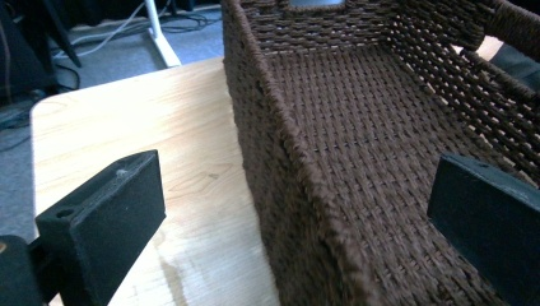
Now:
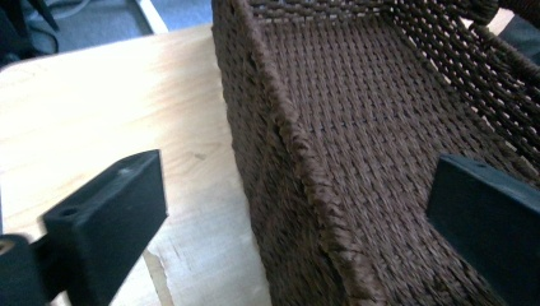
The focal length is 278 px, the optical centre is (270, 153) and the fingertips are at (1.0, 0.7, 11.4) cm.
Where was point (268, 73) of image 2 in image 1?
[273, 97]
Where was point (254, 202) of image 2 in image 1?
[263, 214]
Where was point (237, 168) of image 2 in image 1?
[248, 186]
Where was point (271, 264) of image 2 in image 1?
[280, 270]
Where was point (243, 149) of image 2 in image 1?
[253, 167]
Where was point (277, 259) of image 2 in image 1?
[285, 263]
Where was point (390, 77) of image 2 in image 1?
[389, 100]
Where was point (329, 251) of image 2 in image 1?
[326, 238]
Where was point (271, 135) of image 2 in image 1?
[277, 149]
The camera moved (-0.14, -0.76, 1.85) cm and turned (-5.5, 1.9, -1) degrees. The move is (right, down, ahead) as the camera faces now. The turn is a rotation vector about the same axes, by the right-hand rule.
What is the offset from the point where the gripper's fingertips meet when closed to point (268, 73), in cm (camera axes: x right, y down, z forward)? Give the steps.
Same point in image 1: (273, 97)
Lens distortion: small
With the camera's turn undone = (273, 97) rotated by (5.5, -1.9, 1) degrees = (265, 69)
Disparity in y = 69 - 73 = -4 px, too small to triangulate
Depth: about 12.4 cm
Right of the camera = (x - centre x) * depth / focal length = (268 - 270) * 12.4 / 278 = -0.1 cm
Down from the camera = (y - centre y) * depth / focal length = (73 - 153) * 12.4 / 278 = -3.6 cm
From the fingertips = (right, down, depth) - fingertips = (-0.1, -3.6, 12.4) - (1.0, 0.7, 11.4) = (-1.1, -4.3, 1.0) cm
Between the fingers? no
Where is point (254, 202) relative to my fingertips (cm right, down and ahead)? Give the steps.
Same point in image 1: (263, 214)
Lens distortion: small, but the parallax is too slight for a reliable depth
Depth: about 18.5 cm
Right of the camera = (x - centre x) * depth / focal length = (254 - 270) * 18.5 / 278 = -1.1 cm
Down from the camera = (y - centre y) * depth / focal length = (202 - 153) * 18.5 / 278 = 3.3 cm
From the fingertips = (right, down, depth) - fingertips = (-1.1, 3.3, 18.5) - (1.0, 0.7, 11.4) = (-2.1, 2.6, 7.1) cm
Between the fingers? no
